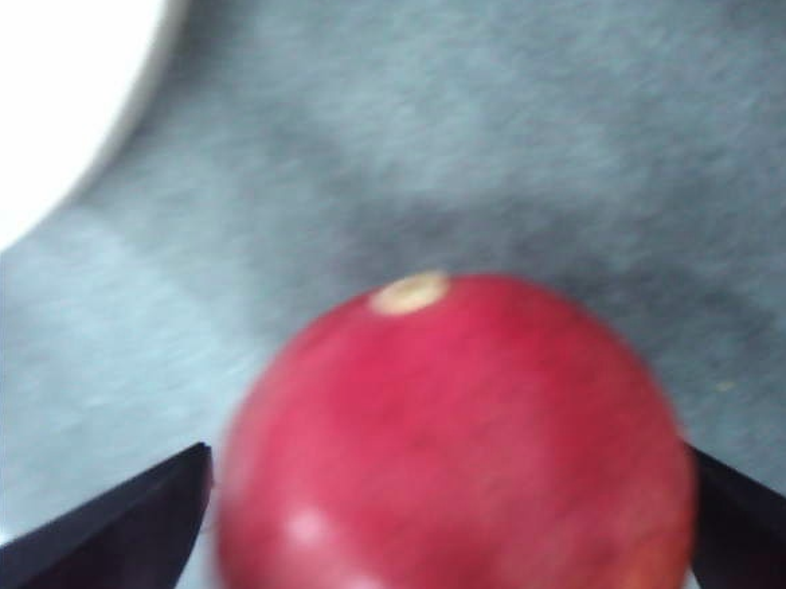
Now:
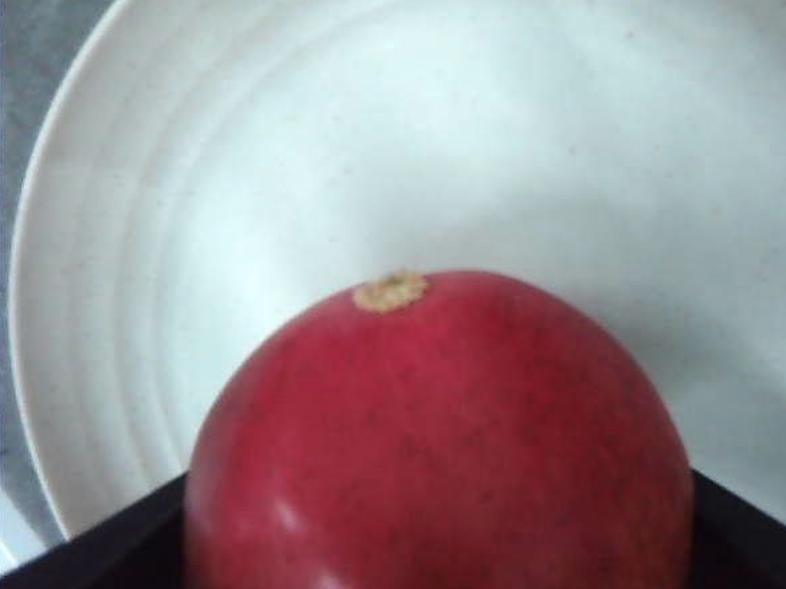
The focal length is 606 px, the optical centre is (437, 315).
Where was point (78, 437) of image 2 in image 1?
out of view
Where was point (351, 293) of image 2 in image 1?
moved
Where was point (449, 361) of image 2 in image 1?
moved
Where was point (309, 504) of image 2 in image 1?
moved
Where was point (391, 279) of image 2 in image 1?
moved
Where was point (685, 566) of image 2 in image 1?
on the gripper
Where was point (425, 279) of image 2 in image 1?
moved
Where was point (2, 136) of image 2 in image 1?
out of view
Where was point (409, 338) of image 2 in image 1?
moved
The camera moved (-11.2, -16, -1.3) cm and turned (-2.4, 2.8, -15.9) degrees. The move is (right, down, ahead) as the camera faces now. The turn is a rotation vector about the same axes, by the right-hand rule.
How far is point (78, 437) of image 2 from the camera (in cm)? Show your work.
In image 1: out of view, so can't triangulate
Depth ≈ 14.3 cm
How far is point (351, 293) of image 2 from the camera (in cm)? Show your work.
In image 1: it moved, so can't triangulate
Depth ≈ 8.5 cm
